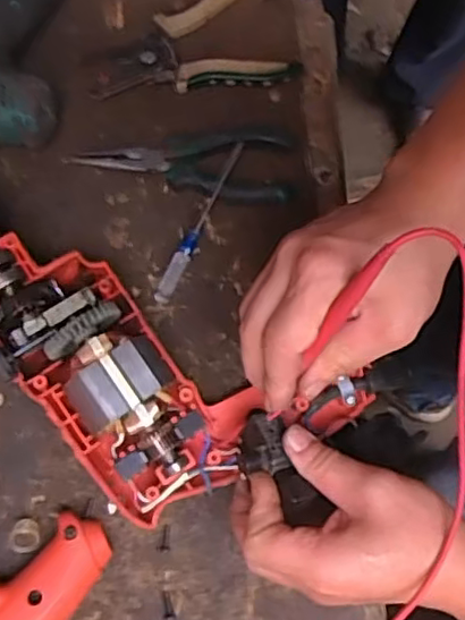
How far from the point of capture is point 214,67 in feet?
1.732

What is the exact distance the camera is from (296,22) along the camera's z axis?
55.9 cm

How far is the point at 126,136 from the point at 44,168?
0.064 metres

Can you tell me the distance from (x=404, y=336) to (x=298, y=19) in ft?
1.065

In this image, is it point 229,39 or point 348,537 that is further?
point 229,39

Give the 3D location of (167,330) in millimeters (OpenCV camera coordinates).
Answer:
(-45, 14, 481)

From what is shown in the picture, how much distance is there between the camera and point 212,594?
431 millimetres

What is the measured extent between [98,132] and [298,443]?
0.921 ft

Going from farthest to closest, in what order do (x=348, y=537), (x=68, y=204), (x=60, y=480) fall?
(x=68, y=204), (x=60, y=480), (x=348, y=537)

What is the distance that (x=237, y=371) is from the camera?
0.472 m

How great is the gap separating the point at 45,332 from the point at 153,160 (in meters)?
0.158

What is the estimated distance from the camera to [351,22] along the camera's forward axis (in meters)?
1.471

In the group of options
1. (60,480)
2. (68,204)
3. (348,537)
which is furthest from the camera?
(68,204)

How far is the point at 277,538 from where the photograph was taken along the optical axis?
14.27 inches

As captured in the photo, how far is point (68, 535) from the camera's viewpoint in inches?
16.57

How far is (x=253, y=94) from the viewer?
20.95 inches

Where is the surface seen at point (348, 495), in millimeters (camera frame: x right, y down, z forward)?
(61, 98, 368)

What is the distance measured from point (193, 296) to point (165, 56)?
18.7 centimetres

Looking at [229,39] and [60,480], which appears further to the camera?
[229,39]

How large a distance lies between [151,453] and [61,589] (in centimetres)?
9.6

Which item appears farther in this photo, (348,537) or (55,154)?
(55,154)

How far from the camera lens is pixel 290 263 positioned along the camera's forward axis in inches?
13.50

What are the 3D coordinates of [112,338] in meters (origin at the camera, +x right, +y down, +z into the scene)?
(-0.071, 0.017, 0.415)
